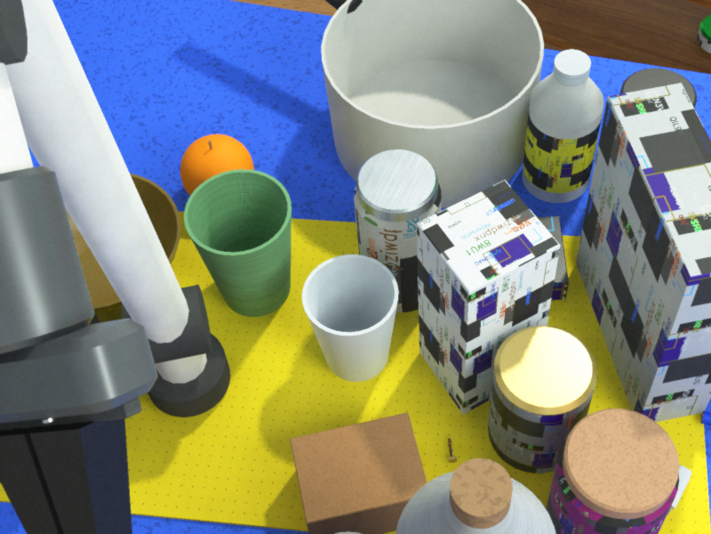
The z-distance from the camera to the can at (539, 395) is 76.1 cm.
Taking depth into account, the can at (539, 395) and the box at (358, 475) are 14.7 cm apart.
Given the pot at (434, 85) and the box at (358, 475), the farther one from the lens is the pot.
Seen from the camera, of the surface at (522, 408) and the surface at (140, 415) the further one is the surface at (140, 415).
